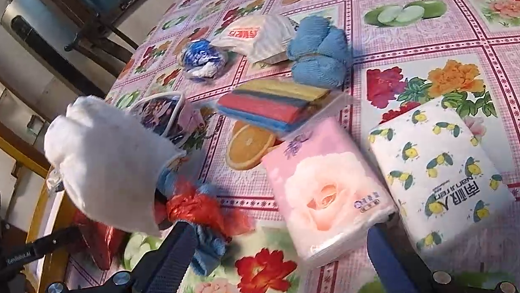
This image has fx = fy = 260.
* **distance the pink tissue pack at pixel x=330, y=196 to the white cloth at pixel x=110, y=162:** 14.6cm
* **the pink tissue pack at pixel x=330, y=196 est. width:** 5.3cm
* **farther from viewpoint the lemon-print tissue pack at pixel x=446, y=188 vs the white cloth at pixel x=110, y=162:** the white cloth
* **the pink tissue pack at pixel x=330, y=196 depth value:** 12.9cm
